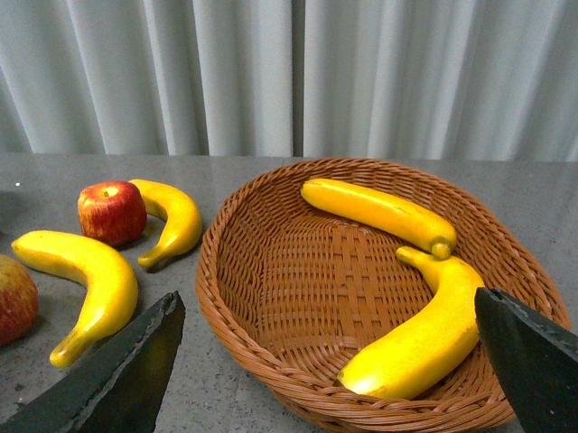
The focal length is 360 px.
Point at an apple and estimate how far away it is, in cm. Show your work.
Location: (111, 205)
Edge pixels: (104, 182), (120, 245)
Size in pixels = √((120 − 104)² + (245 − 182)²) = 65 px
Real size ≈ 6.9 cm
Distance from the camera = focal length × real size / size in pixels = 360 × 6.9 / 65 = 38.2 cm
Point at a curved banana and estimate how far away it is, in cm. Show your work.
Location: (384, 211)
Edge pixels: (307, 181), (455, 242)
Size in pixels = √((455 − 307)² + (242 − 181)²) = 160 px
Real size ≈ 16.9 cm
Distance from the camera = focal length × real size / size in pixels = 360 × 16.9 / 160 = 38.0 cm
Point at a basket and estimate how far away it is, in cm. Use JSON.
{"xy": [302, 284], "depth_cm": 32.4}
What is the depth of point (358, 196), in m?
0.388
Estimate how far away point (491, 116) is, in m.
0.624
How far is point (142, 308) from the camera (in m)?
0.314
